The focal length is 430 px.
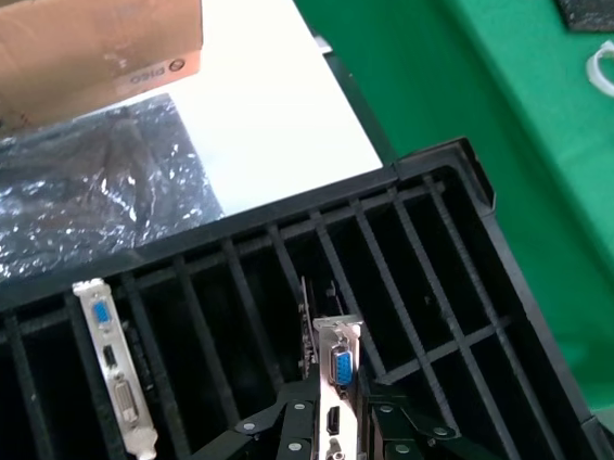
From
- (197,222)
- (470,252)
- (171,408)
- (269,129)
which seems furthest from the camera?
(269,129)

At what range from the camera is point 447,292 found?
39.2 cm

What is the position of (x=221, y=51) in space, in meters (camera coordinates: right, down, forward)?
(-0.106, -0.222, 0.525)

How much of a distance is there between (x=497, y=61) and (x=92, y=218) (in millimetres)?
612

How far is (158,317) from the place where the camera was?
336 mm

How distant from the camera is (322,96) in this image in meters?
0.54

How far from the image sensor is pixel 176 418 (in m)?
0.29

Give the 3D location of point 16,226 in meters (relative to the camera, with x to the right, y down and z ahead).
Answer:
(-0.263, -0.004, 0.387)

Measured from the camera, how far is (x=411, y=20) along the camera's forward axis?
30.02 inches

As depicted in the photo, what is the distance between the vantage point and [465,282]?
0.38 meters

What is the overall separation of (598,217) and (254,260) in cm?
54.8

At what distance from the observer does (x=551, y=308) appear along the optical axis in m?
0.73

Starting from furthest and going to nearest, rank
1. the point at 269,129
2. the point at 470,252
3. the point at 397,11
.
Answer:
the point at 397,11, the point at 269,129, the point at 470,252

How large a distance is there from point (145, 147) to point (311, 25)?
743mm

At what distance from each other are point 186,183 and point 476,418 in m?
0.36

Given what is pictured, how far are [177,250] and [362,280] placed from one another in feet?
0.52

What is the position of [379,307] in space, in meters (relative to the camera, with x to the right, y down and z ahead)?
(0.062, 0.067, 0.368)

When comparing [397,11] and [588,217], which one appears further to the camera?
[397,11]

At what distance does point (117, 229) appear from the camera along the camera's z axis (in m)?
0.41

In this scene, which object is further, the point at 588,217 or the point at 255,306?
the point at 588,217

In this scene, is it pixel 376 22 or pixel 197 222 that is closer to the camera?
pixel 197 222

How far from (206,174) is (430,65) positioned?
1.672ft

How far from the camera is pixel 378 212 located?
388 mm
